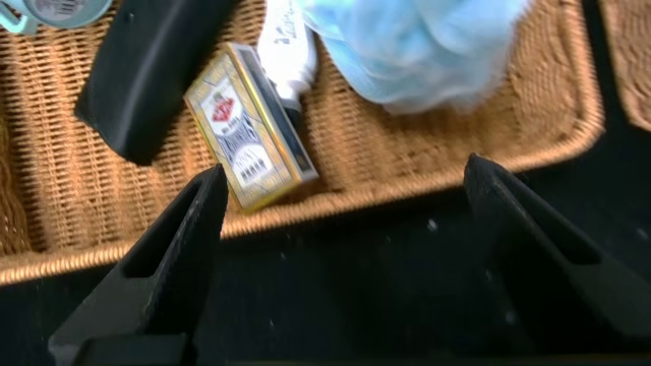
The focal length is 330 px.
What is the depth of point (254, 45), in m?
0.242
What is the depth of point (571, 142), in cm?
18.5
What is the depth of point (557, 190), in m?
0.250
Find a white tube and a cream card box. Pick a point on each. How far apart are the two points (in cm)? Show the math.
White tube: at (285, 41), depth ~ 21.1 cm
Cream card box: at (249, 127), depth ~ 20.7 cm
Offset in the image plane ~ 6.0 cm
Depth offset = 21.1 - 20.7 = 0.4 cm
Straight-line distance = sqrt(offset in the image plane**2 + depth offset**2) = sqrt(6.0**2 + 0.4**2) = 6.0 cm
